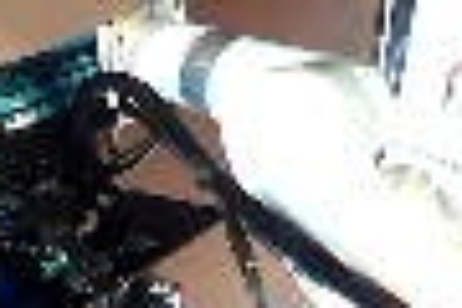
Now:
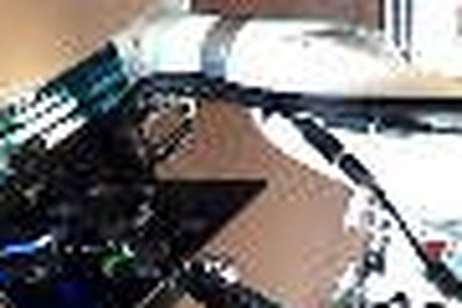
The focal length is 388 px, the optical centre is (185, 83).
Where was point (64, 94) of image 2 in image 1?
[33, 79]
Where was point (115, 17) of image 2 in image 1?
[101, 10]
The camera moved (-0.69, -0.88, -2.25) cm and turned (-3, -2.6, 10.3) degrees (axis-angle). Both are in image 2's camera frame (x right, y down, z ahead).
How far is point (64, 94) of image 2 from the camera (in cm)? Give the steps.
Same point in image 1: (33, 79)
Lens distortion: too large to triangulate
Depth ≈ 45.4 cm
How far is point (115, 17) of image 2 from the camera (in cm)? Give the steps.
Same point in image 1: (101, 10)
Lens distortion: small
With the camera's turn undone = (101, 10) rotated by (3, 2.6, -10.3) degrees = (105, 4)
Parallax in y = 4 - 17 = -13 px
Pixels from centre = 4 - 83 = -79 px
Depth = (focal length · move down - pixels from centre · move ahead) / parallax = (388 · (-0.88) - (-79) · (-2.25)) / (-13) = (-341.44 - 177.75) / (-13) = -519.19 / (-13) = 39.9 cm
